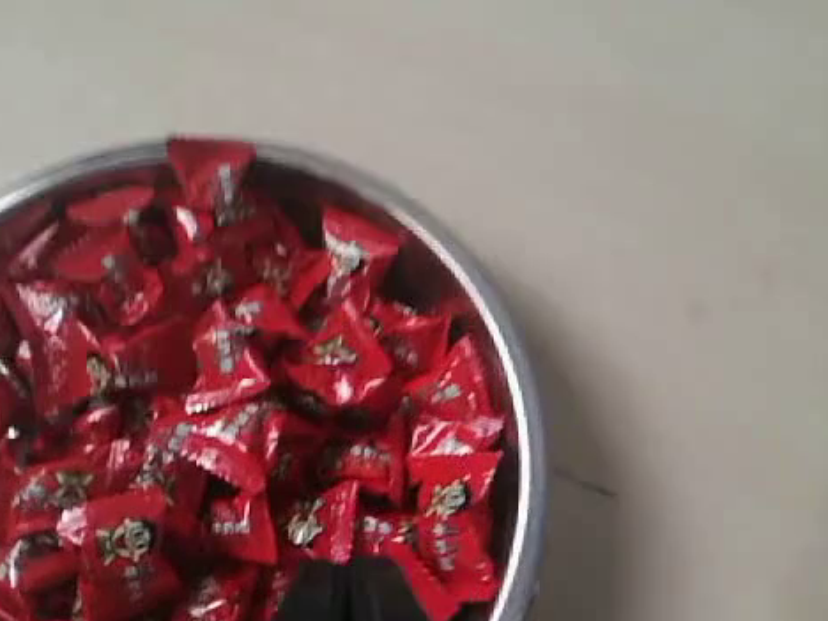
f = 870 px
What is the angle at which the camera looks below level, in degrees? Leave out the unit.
62
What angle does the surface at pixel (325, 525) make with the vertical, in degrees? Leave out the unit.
78
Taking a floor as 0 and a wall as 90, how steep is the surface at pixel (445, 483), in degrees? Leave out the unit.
34
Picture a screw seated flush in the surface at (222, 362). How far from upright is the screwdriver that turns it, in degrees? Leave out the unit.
22
